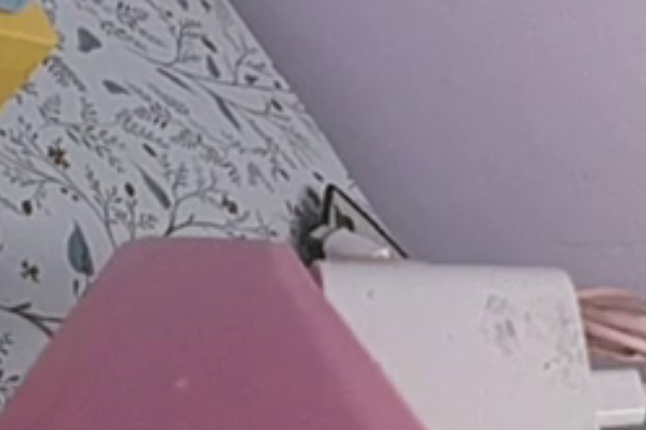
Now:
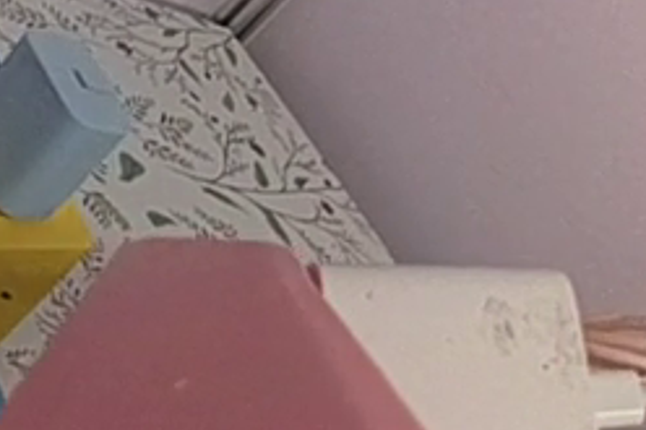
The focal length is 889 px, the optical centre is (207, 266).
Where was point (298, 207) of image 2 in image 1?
[248, 99]
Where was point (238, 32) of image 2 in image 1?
out of view
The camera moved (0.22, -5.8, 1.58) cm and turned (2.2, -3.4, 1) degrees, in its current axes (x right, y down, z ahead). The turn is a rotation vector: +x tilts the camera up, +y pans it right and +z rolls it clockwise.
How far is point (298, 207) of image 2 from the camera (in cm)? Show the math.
In image 1: (248, 99)
Lens distortion: small
Corrected for the turn = (248, 99) rotated by (-2.2, 3.4, -1) degrees = (298, 132)
Disparity in y = 132 - 207 = -75 px
Pixels from centre = 132 - 266 = -134 px
Depth = (focal length · move down - pixels from centre · move ahead) / disparity = (889 · (-5.8) - (-134) · 1.58) / (-75) = (-5156.2 - (-211.72)) / (-75) = -4944.48 / (-75) = 65.9 cm
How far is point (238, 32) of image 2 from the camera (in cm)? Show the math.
In image 1: out of view, so can't triangulate
Estimated depth ≈ 86.2 cm
